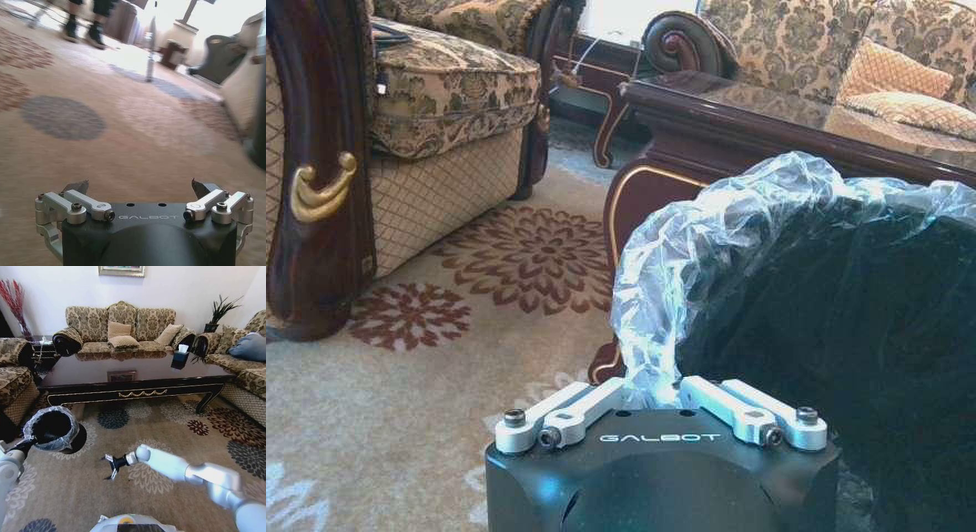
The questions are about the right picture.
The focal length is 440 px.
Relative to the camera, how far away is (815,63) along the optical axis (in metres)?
2.001

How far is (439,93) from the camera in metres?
0.742

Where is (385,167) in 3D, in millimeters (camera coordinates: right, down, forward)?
(-412, -181, 754)

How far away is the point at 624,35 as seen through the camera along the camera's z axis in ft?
5.677

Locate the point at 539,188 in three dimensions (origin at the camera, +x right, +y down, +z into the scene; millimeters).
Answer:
(-297, -302, 1565)

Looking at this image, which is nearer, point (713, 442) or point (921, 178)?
point (713, 442)

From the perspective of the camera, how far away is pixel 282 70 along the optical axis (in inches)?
21.03

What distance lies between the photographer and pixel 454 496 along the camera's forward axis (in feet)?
1.829

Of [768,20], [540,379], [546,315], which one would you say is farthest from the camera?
[768,20]

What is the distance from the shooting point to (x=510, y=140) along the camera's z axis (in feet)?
3.914

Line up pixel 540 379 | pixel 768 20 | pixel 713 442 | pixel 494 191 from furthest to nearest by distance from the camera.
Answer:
pixel 768 20, pixel 494 191, pixel 540 379, pixel 713 442

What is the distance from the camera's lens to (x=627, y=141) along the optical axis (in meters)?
2.389

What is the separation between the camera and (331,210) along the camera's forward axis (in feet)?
2.095

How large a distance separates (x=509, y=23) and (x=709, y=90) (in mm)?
674

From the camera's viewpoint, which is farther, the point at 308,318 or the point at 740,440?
the point at 308,318

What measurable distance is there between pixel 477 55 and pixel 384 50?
22.8 cm

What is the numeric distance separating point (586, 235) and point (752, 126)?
85.2cm

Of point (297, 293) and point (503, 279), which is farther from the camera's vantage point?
point (503, 279)

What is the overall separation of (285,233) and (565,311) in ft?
1.693

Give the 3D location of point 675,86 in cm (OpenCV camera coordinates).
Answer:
(7.2, -25.0, 58.5)

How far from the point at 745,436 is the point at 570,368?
0.706 meters

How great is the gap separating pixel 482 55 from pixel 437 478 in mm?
789

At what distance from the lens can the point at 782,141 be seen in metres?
0.510
